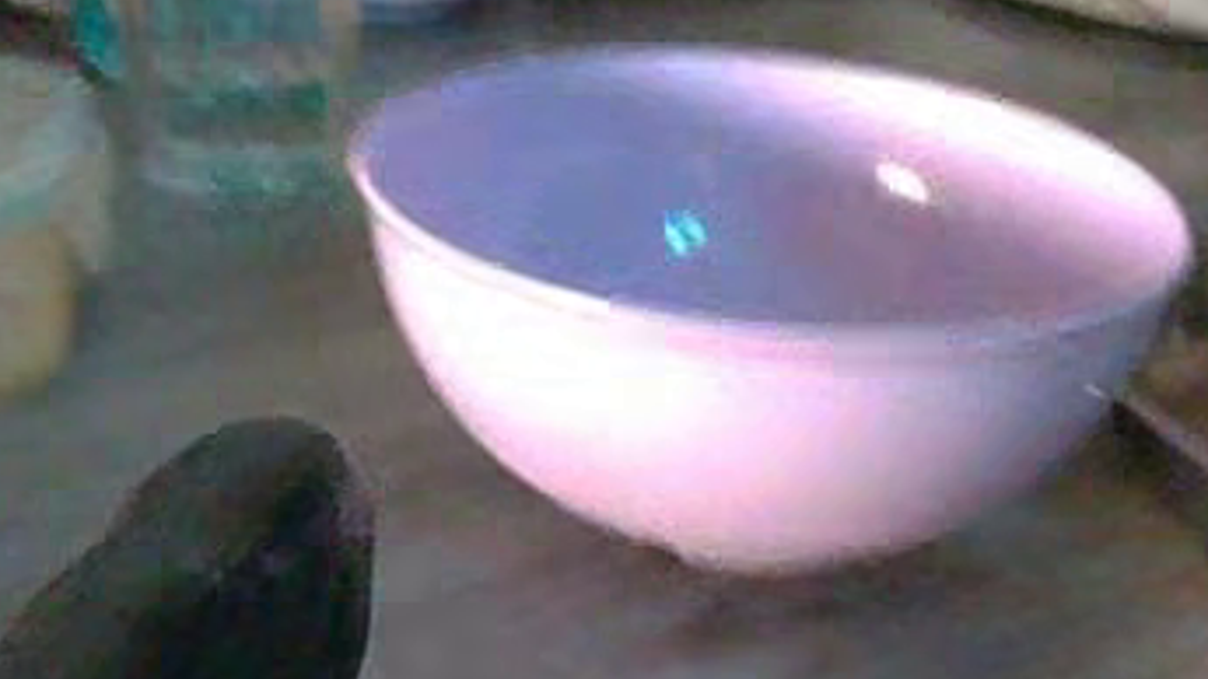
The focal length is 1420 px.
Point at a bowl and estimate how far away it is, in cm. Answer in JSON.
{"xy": [866, 278], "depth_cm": 29.8}
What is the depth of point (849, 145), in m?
0.300
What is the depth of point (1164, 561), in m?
0.251
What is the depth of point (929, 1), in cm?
65.8
